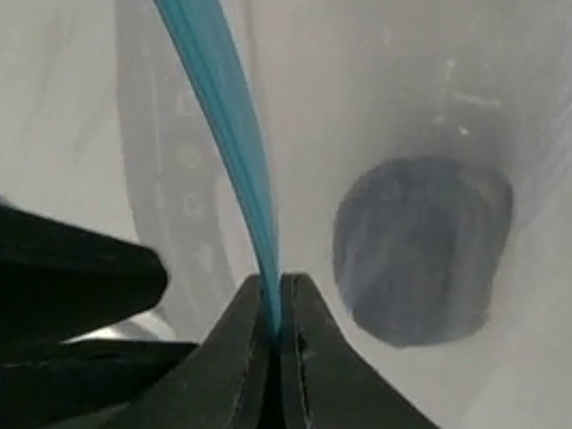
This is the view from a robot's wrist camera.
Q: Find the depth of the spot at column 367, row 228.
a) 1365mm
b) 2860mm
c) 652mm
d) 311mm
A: d
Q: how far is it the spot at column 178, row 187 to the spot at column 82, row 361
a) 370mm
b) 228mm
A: b
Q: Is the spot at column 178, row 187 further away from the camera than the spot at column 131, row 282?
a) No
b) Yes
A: b
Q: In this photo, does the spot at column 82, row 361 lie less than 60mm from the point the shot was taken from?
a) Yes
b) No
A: b
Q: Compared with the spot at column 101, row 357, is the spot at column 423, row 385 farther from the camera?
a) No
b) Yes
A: b
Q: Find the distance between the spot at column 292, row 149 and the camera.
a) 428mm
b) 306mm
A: b
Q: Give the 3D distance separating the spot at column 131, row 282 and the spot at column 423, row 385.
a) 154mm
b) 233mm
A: b
